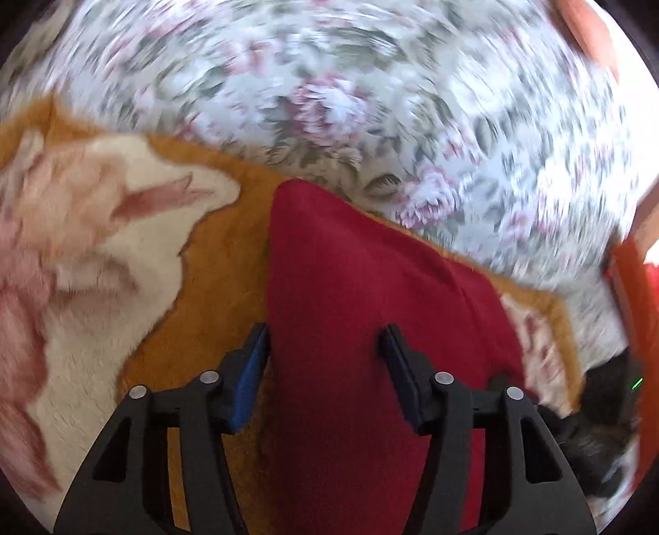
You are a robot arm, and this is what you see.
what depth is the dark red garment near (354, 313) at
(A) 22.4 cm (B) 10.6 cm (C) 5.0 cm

B

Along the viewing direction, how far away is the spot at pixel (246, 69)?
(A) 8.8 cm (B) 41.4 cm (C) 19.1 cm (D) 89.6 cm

C

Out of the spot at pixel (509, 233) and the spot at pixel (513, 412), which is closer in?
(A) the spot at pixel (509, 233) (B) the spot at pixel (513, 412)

B

